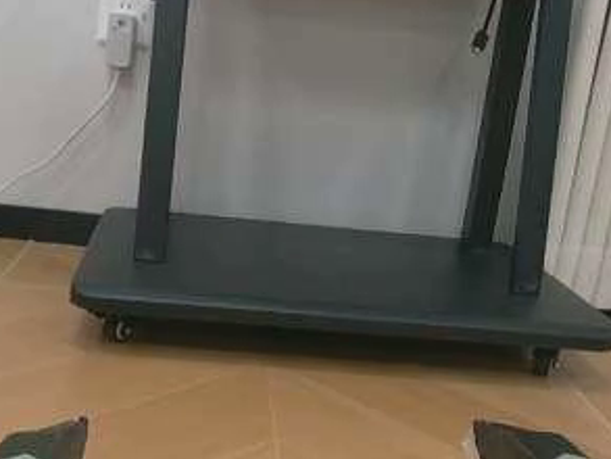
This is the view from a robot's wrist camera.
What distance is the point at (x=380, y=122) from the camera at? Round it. The point at (x=380, y=122) is at a depth of 56 in.
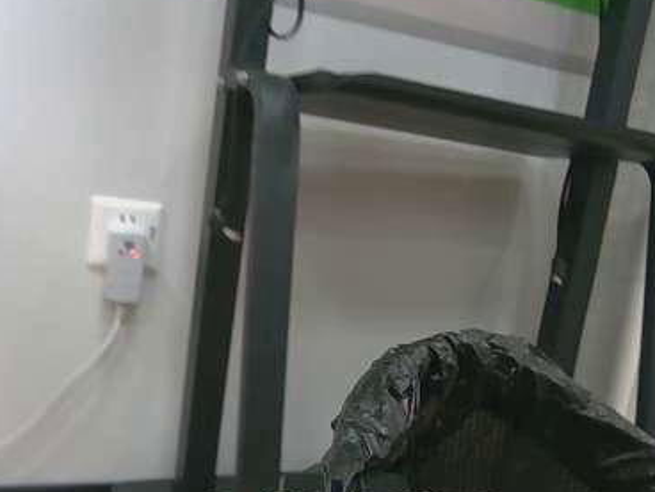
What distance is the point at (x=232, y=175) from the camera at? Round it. The point at (x=232, y=175) is at a depth of 30 in.
